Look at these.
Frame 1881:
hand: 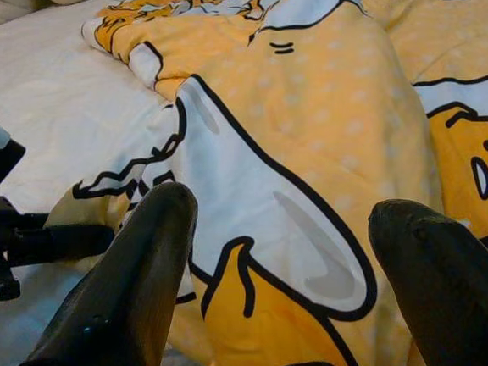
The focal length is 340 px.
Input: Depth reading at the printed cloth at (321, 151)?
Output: 22.7 cm
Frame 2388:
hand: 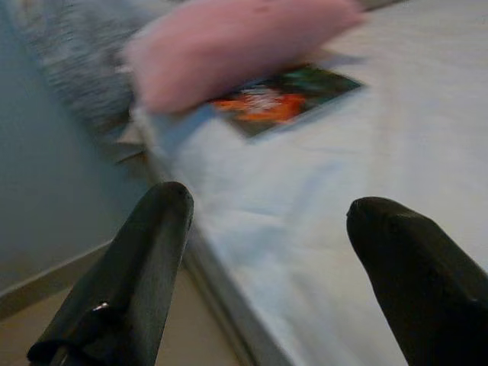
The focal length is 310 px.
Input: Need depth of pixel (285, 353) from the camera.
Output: 23.7 cm
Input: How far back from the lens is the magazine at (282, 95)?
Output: 46.7 cm
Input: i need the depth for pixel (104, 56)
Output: 62.7 cm
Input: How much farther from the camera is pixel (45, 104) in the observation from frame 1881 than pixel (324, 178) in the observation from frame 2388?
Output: 16.4 cm
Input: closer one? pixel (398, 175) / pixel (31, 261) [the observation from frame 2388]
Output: pixel (398, 175)
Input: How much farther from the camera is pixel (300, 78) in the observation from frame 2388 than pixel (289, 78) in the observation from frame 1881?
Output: 22.7 cm
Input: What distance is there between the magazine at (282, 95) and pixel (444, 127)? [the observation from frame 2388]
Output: 21.9 cm
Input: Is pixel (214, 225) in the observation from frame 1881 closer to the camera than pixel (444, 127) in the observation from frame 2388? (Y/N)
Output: Y
